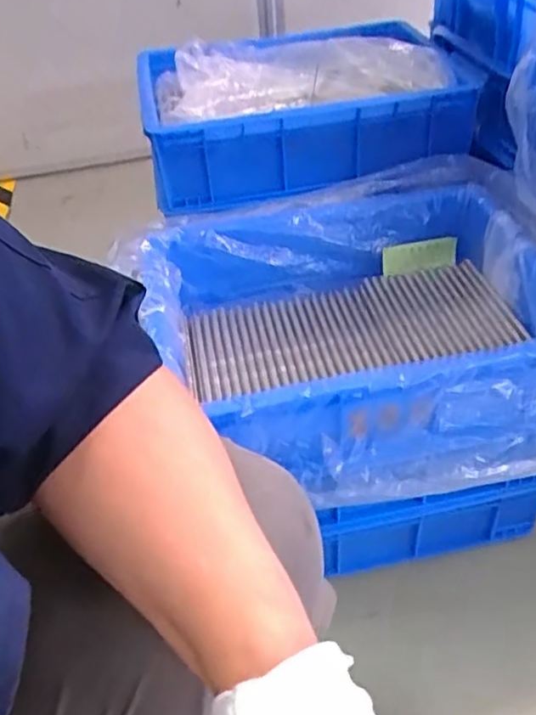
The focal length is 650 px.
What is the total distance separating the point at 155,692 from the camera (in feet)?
1.073

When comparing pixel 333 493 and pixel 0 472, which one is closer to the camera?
pixel 0 472

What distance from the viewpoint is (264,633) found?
0.237m

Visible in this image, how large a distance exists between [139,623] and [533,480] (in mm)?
517

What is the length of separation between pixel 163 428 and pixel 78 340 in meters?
0.055

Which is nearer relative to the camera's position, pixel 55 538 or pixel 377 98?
pixel 55 538

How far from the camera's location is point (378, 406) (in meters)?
0.584

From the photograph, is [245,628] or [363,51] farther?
[363,51]

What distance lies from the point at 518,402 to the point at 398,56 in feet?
1.585

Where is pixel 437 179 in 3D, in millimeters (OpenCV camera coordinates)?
(207, -218, 791)

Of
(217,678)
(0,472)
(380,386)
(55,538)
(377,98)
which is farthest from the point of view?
(377,98)

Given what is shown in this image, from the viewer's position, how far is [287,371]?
0.699 meters

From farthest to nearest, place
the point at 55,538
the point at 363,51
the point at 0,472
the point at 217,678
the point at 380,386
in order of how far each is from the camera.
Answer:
1. the point at 363,51
2. the point at 380,386
3. the point at 55,538
4. the point at 0,472
5. the point at 217,678

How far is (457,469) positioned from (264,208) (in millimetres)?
388

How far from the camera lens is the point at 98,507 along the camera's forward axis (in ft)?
0.932

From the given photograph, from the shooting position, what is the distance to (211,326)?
75.4cm

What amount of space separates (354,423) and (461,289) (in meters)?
0.242

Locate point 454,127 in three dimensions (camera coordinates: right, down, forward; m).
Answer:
(0.224, -0.275, 0.773)

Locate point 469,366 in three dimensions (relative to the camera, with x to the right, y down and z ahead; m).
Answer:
(0.174, 0.008, 0.561)

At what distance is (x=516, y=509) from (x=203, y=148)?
1.804ft

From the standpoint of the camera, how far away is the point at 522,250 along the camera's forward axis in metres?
0.694

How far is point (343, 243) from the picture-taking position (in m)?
0.783

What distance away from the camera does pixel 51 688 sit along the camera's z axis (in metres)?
0.332
